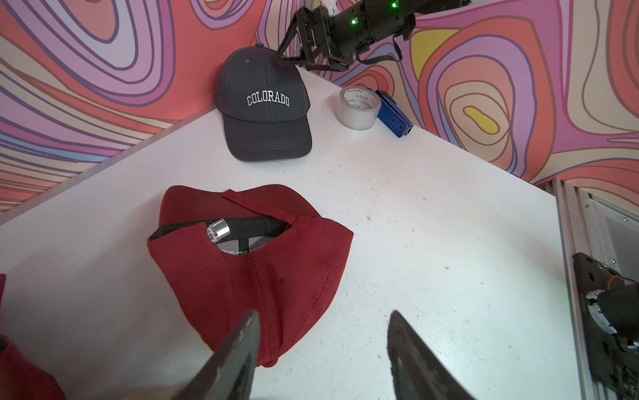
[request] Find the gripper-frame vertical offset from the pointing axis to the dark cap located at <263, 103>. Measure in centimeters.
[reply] For the arm to point straight at the dark cap located at <263, 103>, its up/down shift in the gripper frame is 4.6 cm up.
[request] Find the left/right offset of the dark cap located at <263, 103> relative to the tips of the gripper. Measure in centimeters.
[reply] The left/right gap between the gripper fingers and the dark cap located at <263, 103> measures 10.5 cm to the left.
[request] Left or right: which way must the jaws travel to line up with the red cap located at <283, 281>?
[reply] With respect to the fingers, the red cap located at <283, 281> is located on the left.
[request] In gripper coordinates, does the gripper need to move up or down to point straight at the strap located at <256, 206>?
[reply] For pointing at the strap located at <256, 206>, the required vertical shift in the gripper's own frame is down.
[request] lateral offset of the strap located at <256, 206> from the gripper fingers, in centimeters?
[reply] In the left-right direction, the strap located at <256, 206> is displaced from the claw by 8.8 cm to the left.
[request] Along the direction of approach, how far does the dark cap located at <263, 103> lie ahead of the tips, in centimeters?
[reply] The remaining forward travel before the fingers are even with the dark cap located at <263, 103> is 37.5 cm.
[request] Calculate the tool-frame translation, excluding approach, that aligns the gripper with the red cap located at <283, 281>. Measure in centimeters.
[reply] Aligning the claw with the red cap located at <283, 281> in the gripper's own frame takes 4.1 cm to the left and 9.7 cm down.
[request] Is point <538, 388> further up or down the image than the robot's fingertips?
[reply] In the image, point <538, 388> appears further down.
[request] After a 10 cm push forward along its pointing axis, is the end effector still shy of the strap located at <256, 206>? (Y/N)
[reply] Y
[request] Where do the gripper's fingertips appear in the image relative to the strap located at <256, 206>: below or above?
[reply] The gripper's fingertips appear below the strap located at <256, 206> in the image.
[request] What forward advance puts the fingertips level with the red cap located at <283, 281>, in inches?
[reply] The forward distance from the fingertips along the approach axis to the red cap located at <283, 281> is 4.5 in.
